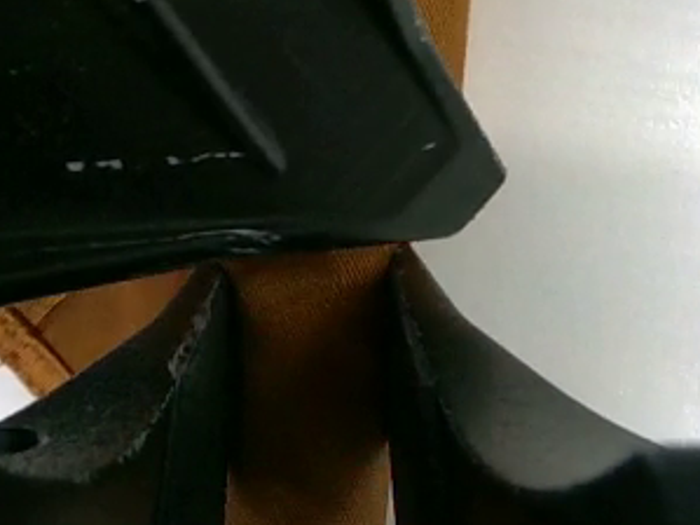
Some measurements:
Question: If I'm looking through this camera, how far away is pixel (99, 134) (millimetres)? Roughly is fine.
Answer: 84

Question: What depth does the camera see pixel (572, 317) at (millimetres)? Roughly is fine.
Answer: 147

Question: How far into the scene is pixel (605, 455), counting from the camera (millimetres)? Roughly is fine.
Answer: 75

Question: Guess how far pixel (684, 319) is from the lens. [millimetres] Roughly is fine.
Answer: 141

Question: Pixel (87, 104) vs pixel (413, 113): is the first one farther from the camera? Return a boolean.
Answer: False

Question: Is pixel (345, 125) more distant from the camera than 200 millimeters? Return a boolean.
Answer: False

